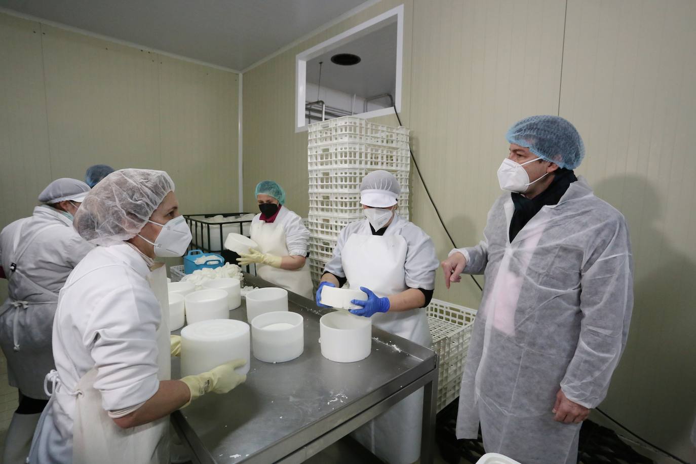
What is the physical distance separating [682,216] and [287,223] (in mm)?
2057

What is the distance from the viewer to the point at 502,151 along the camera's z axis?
2039 mm

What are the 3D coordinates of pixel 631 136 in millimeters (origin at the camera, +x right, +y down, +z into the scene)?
(1346, -453, 1618)

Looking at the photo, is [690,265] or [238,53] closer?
[690,265]

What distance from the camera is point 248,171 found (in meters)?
4.21

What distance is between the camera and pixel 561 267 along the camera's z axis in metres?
1.08

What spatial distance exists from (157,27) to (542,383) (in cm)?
385

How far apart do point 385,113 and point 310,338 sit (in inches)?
77.0

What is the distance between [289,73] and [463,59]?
1923 millimetres

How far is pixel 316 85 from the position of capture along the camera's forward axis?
16.5 ft

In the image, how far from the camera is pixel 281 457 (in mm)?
784

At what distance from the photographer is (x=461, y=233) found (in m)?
2.28

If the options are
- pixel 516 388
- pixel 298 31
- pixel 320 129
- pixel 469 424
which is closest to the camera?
pixel 516 388

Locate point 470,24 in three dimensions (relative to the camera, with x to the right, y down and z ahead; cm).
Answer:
(77, -130, 213)

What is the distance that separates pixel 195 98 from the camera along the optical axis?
3879 millimetres

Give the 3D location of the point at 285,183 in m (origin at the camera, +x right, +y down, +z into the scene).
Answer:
(-0.66, -0.51, 3.62)

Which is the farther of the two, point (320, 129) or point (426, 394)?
point (320, 129)

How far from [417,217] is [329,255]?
0.72 metres

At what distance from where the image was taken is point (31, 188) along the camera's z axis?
3002 millimetres

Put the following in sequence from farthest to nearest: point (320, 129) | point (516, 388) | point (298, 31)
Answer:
1. point (298, 31)
2. point (320, 129)
3. point (516, 388)

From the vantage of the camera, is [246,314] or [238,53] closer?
[246,314]

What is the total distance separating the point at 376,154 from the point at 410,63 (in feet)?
2.55

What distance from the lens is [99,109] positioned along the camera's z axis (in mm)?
3299
